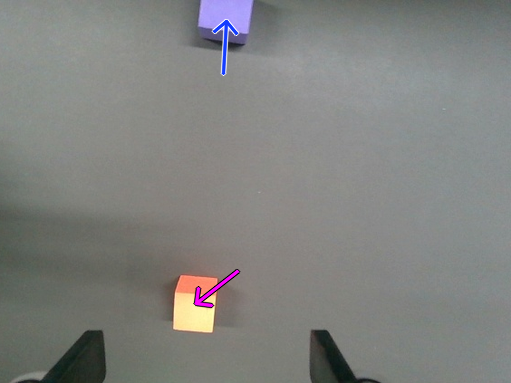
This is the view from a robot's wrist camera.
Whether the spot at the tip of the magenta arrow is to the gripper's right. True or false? False.
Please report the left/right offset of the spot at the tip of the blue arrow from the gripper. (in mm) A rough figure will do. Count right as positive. 17
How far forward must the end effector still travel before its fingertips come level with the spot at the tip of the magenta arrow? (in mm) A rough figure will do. 343
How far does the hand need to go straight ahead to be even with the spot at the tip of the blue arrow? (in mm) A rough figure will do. 288
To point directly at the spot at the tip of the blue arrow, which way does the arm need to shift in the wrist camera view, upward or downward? up
